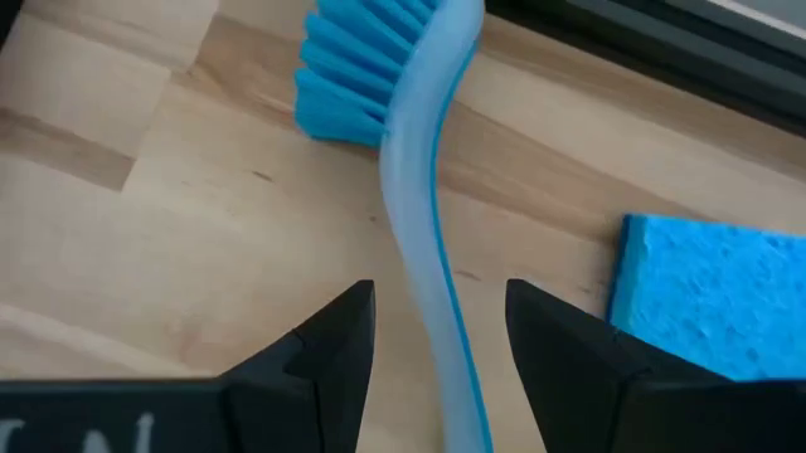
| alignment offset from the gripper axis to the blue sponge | right: 9.2 centimetres; down: 1.3 centimetres |
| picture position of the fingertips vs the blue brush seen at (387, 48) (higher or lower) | lower |
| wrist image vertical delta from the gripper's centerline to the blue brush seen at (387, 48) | up: 6.5 centimetres |
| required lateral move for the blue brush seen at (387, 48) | left |
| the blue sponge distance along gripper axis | 2.3 centimetres |
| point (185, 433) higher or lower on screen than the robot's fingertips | lower |
